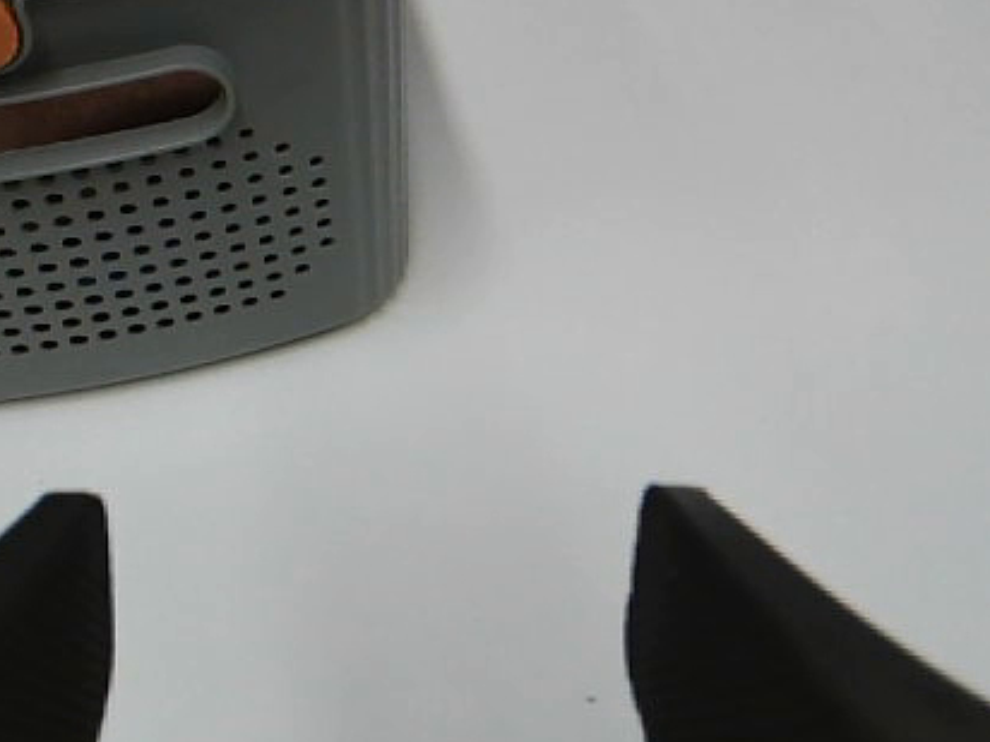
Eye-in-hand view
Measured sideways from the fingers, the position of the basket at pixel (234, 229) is 4.0 centimeters to the left.
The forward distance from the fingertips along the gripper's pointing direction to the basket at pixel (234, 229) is 27.6 centimeters.
